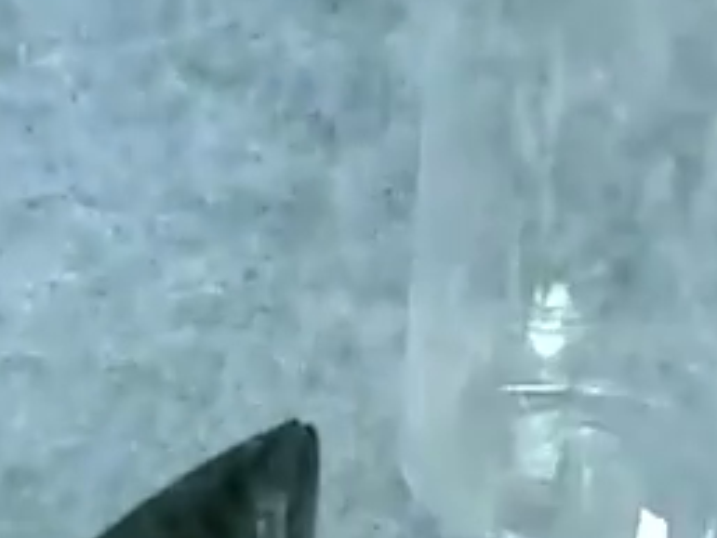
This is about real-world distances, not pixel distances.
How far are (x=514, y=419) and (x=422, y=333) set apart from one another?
17mm

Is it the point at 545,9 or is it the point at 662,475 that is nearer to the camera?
the point at 545,9

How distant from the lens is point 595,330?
0.153 metres

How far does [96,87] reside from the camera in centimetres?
14.5

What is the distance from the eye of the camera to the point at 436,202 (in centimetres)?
14.8

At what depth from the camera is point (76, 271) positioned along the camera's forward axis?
6.07 inches

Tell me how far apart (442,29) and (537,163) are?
1.9 centimetres

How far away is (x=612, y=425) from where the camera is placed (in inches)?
6.23

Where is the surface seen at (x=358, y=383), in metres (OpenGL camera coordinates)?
(0.000, -0.014, -0.158)

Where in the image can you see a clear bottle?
[634,90]

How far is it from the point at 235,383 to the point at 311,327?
12mm

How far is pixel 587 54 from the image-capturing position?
0.141m

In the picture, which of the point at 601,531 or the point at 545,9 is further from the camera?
the point at 601,531

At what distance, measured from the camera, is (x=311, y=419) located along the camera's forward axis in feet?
0.527

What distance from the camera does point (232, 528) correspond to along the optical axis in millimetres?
108

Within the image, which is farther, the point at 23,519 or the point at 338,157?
the point at 23,519

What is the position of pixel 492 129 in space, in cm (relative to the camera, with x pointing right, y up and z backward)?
(1.6, 1.6, -14.5)

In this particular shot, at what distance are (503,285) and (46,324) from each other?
56mm
